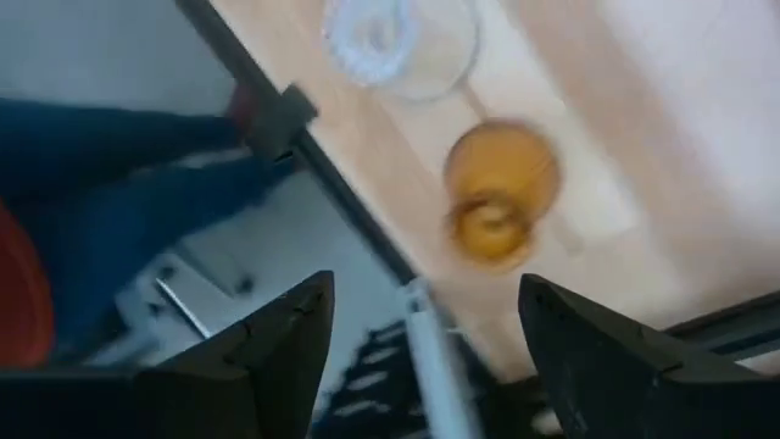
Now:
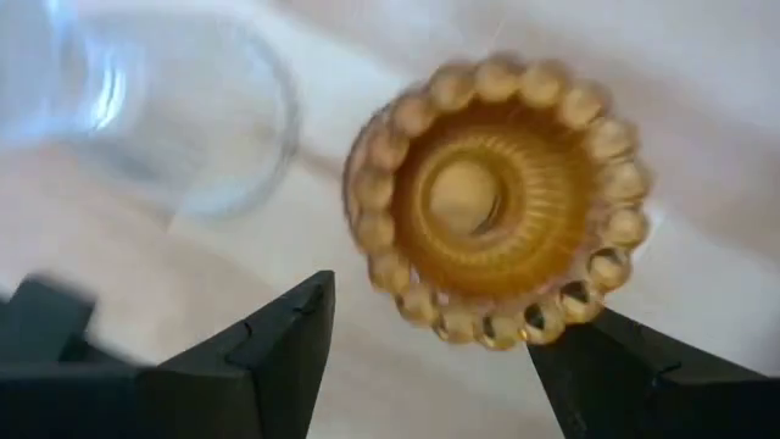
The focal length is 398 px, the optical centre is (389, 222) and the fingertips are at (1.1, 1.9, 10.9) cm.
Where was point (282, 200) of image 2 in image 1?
[440, 108]
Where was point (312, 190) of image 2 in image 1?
[459, 111]
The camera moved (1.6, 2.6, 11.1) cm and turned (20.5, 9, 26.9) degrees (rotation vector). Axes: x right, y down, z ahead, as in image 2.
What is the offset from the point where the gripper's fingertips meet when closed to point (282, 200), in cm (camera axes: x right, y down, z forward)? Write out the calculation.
In image 1: (440, 108)
Lens distortion: small
Without the rotation = (440, 108) rotated by (-20.5, -9, -26.9) degrees = (356, 253)
Disparity in x = 356 - 282 = 74 px
Pixels from centre = 356 - 389 = -33 px
Depth = (focal length * move right - pixels from centre * move ahead) / disparity = (398 * 1.6 - (-33) * 11.1) / 74 = (636.8 - (-366.3)) / 74 = 1003.1 / 74 = 13.6 cm
Right of the camera = (x - centre x) * depth / focal length = (282 - 389) * 13.6 / 398 = -3.7 cm
Down from the camera = (y - centre y) * depth / focal length = (200 - 222) * 13.6 / 398 = -0.8 cm
From the fingertips = (right, down, depth) - fingertips = (-3.7, -0.8, 13.6) - (1.1, 1.9, 10.9) = (-4.8, -2.7, 2.7) cm
Is that point where the fingertips would close? no
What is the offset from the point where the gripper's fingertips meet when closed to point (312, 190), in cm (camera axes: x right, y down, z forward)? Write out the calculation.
In image 1: (459, 111)
Lens distortion: small
Without the rotation = (459, 111) rotated by (-20.5, -9, -26.9) degrees = (373, 247)
Disparity in x = 373 - 312 = 61 px
Pixels from centre = 373 - 389 = -16 px
Depth = (focal length * move right - pixels from centre * move ahead) / disparity = (398 * 1.6 - (-16) * 11.1) / 61 = (636.8 - (-177.6)) / 61 = 814.4 / 61 = 13.4 cm
Right of the camera = (x - centre x) * depth / focal length = (312 - 389) * 13.4 / 398 = -2.6 cm
Down from the camera = (y - centre y) * depth / focal length = (190 - 222) * 13.4 / 398 = -1.1 cm
From the fingertips = (right, down, depth) - fingertips = (-2.6, -1.1, 13.4) - (1.1, 1.9, 10.9) = (-3.7, -3.0, 2.5) cm
Is that point where the fingertips would close? no
